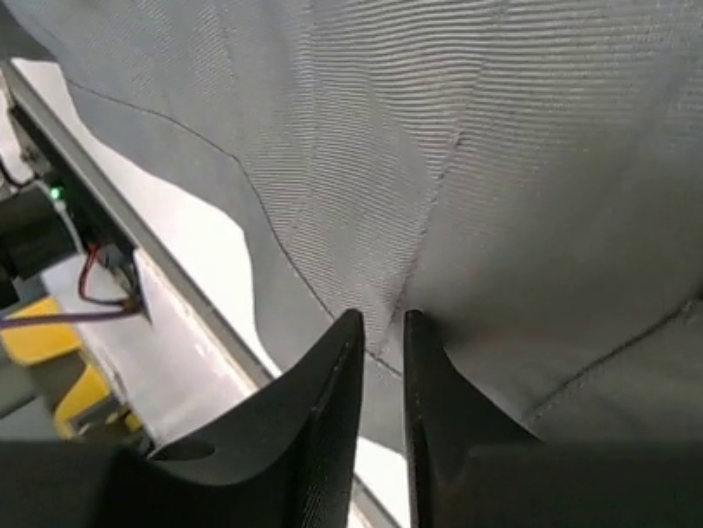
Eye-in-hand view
What depth would a depth sensor at the camera report for the surface at x=459, y=407? Reply in plain English.

Roughly 9.0 cm.

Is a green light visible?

Yes, at the left.

In this image, which is closer: the surface at x=7, y=255 or the surface at x=335, y=495? Reply in plain English.

The surface at x=335, y=495 is closer to the camera.

Need depth of the clothing near x=549, y=45 from the camera. Reply in plain English.

Approximately 10.0 cm.

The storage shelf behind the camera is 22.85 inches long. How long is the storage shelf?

The storage shelf is 22.85 inches long.

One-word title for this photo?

Fabric

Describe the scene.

A dark two-fingered gripper points at a large piece of grey fabric with seams and fine ridges, spread over a white surface. At the left, past the edge of the surface, there are cables, a black device with a green light, and some yellow objects.

The surface at x=483, y=19 is less than 7 cm from camera, true? Answer yes or no.

No.

